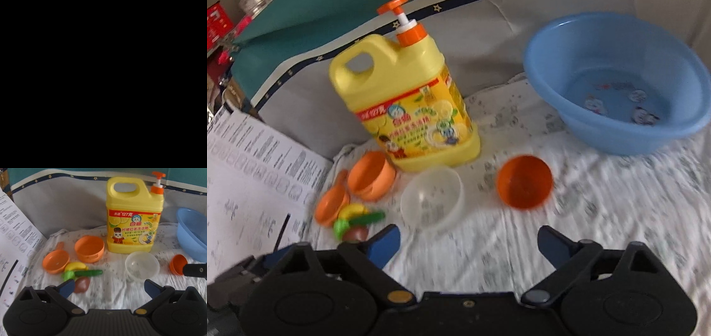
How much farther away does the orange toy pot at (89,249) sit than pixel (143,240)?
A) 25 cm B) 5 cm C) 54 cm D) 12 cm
B)
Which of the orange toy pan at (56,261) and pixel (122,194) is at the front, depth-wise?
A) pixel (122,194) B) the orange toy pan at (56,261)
A)
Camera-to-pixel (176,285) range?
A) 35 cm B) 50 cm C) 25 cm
C)
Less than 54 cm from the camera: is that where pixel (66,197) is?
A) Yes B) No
A)
